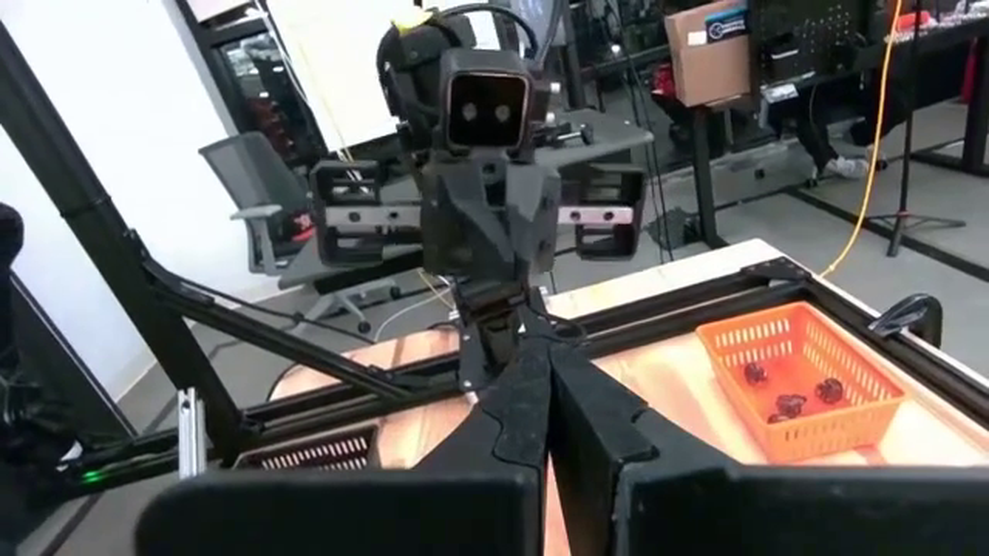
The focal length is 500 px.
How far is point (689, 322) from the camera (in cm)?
60.5
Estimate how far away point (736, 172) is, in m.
3.355
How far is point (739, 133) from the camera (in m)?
3.488
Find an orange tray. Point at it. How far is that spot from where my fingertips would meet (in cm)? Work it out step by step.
Where the fingertips would meet: pixel (552, 362), depth ≈ 10.9 cm
Orange tray: pixel (784, 339), depth ≈ 51.1 cm
Forward = object depth - fingertip depth = 51.1 - 10.9 = 40.2 cm
Right of the fingertips ≈ 27.8 cm
Down from the fingertips ≈ 4.5 cm
Distance = √(forward² + right² + down²) = √(40.2² + 27.8² + 4.5²) = 49.1 cm
